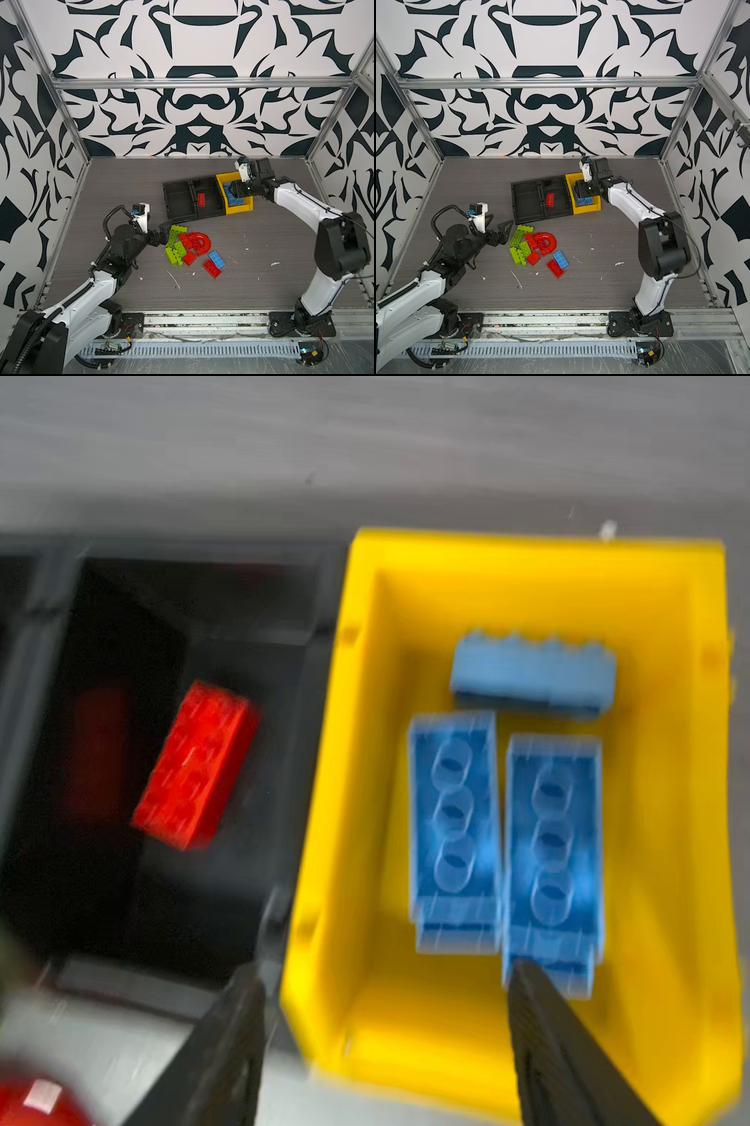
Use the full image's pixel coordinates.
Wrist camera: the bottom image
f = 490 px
do i go right to grab the yellow bin at <696, 797>? Reply YES or NO.
Answer: YES.
How far forward until the jaws are level with the yellow bin at <696, 797>? Use a full sentence.
Answer: For the fingertips to be even with the yellow bin at <696, 797>, the arm must advance 4.9 cm.
Is the yellow bin at <696, 797> higher or lower than the gripper's aim point in the wrist camera, and by what distance? Use a full sentence.
Answer: In the gripper's own frame, the yellow bin at <696, 797>'s up/down displacement from the approach line is 0.4 cm up.
